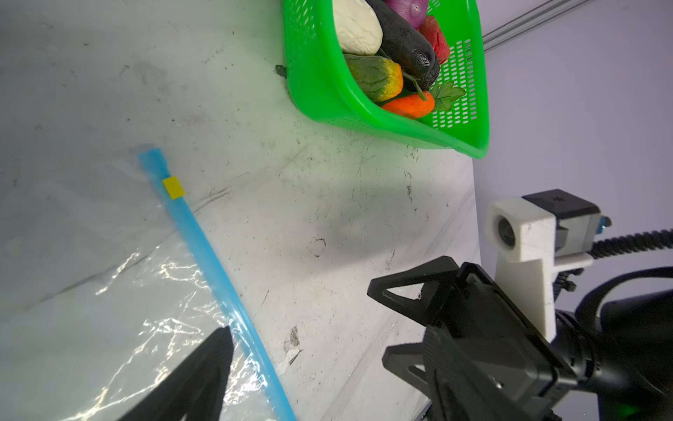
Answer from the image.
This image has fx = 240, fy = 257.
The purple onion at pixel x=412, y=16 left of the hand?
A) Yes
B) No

B) No

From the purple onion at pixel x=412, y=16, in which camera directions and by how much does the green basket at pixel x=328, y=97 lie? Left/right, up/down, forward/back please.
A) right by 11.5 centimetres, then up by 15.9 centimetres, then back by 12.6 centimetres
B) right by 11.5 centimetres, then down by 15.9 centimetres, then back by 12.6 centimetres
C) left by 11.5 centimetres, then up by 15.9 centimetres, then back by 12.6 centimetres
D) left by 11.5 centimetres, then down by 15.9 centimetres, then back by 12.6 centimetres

D) left by 11.5 centimetres, then down by 15.9 centimetres, then back by 12.6 centimetres

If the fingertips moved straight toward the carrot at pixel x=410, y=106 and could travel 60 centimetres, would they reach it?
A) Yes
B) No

A) Yes

